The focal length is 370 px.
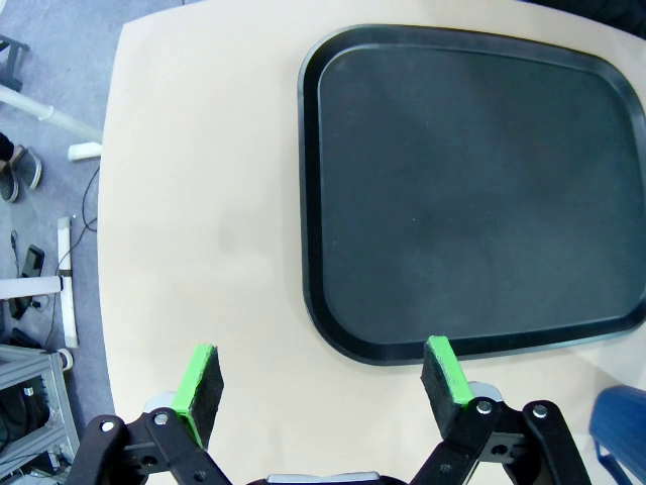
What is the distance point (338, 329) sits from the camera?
0.861 feet

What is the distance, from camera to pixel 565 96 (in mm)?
261

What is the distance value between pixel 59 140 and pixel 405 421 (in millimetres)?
1552

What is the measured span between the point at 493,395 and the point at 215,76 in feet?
0.98

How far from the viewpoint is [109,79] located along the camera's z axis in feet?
3.83

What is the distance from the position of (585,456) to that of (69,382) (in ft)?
5.17

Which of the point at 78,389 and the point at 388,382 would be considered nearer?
the point at 388,382

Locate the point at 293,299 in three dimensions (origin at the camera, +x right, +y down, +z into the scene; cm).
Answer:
(-2.2, 3.8, 27.2)

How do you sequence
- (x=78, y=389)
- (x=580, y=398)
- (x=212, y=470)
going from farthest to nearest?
1. (x=78, y=389)
2. (x=580, y=398)
3. (x=212, y=470)

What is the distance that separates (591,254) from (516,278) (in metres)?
0.08

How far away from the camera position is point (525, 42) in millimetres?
254

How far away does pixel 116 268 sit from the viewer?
0.915 feet

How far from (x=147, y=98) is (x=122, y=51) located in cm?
7.3

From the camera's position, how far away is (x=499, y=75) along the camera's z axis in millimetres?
264

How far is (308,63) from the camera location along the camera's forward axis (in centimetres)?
25.8

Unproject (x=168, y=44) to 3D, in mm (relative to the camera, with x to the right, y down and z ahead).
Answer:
(-143, -189, 281)

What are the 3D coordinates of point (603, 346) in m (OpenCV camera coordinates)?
(0.259, 0.090, 0.257)

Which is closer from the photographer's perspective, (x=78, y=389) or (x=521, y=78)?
(x=521, y=78)

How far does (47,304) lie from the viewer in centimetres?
114.5

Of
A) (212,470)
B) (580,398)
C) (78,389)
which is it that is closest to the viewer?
(212,470)

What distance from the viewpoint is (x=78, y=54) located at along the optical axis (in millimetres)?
1185

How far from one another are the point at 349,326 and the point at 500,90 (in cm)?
23.1

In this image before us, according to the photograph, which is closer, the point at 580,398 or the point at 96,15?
the point at 580,398
